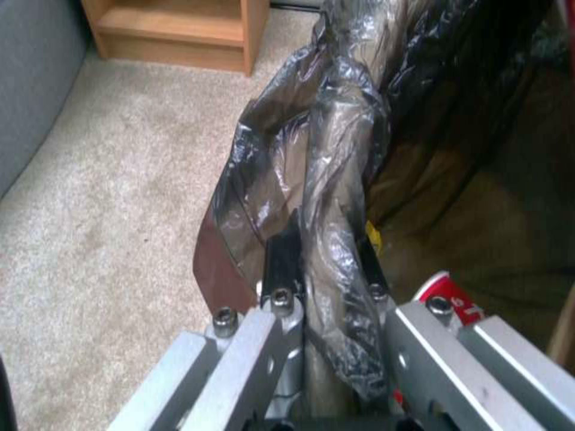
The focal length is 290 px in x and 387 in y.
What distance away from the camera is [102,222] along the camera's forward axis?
48.9 centimetres

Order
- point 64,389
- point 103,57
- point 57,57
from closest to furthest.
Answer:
point 64,389, point 57,57, point 103,57

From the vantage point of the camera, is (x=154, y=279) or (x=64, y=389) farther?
(x=154, y=279)

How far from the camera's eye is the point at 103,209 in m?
0.504

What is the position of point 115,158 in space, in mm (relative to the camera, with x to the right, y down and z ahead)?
(-331, -84, 566)

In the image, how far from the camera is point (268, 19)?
886mm

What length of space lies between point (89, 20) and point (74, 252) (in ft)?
1.496

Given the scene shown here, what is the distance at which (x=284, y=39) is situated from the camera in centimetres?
83.1

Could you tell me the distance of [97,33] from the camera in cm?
69.6

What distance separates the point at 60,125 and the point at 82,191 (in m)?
0.170

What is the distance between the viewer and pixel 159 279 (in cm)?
44.1

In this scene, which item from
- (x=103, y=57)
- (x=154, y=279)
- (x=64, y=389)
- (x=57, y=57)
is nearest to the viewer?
(x=64, y=389)

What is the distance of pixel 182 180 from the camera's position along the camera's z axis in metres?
0.544

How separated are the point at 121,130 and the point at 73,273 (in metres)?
0.261

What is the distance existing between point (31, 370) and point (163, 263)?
181mm

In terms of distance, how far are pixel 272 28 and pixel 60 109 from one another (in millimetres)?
555

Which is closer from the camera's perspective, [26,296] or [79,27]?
[26,296]

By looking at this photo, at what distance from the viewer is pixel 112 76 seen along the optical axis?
2.282 feet

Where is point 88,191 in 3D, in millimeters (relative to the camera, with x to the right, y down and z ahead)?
(-354, -33, 521)

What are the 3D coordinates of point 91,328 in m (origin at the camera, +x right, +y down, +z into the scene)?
(-0.267, 0.115, 0.398)

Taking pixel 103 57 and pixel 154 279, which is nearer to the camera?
pixel 154 279

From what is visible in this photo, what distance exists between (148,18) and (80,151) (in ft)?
1.000

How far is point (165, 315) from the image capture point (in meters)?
0.412
